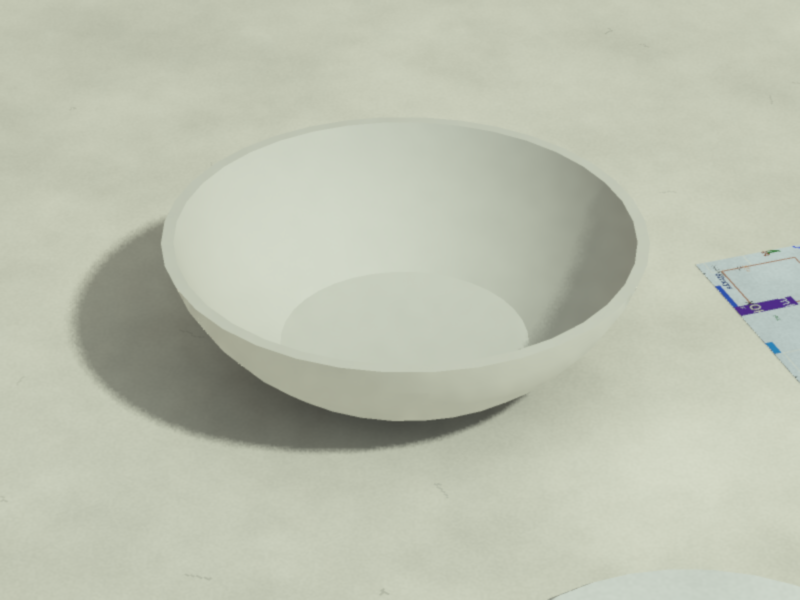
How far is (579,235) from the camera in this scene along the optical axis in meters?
0.521

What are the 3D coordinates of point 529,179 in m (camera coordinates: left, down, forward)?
(-0.034, -0.032, 0.534)

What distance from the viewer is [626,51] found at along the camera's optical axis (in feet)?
2.160

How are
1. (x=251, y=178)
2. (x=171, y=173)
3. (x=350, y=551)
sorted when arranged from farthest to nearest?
(x=171, y=173), (x=251, y=178), (x=350, y=551)

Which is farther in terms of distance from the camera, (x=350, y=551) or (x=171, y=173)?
(x=171, y=173)

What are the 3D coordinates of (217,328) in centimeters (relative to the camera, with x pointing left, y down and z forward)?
(4.2, 0.7, 46.2)

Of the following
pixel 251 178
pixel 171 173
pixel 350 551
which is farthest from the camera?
pixel 171 173

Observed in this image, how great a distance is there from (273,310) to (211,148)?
100mm

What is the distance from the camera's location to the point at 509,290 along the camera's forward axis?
528 mm

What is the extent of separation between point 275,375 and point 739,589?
0.200 meters

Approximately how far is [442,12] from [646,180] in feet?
0.417

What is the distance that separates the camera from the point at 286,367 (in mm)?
455

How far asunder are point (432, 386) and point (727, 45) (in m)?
0.257

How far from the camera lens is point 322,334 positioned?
0.513 metres

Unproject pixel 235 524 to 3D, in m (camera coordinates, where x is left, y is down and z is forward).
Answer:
(0.037, 0.051, 0.457)

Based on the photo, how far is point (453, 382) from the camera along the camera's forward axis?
0.450 m

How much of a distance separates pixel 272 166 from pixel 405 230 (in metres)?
0.040

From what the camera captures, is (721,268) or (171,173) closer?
(721,268)

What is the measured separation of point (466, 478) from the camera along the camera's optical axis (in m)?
0.471

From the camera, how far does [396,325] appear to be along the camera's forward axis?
1.696ft

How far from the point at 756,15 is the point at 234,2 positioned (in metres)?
0.177

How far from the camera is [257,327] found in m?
0.509

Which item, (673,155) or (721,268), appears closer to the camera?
(721,268)
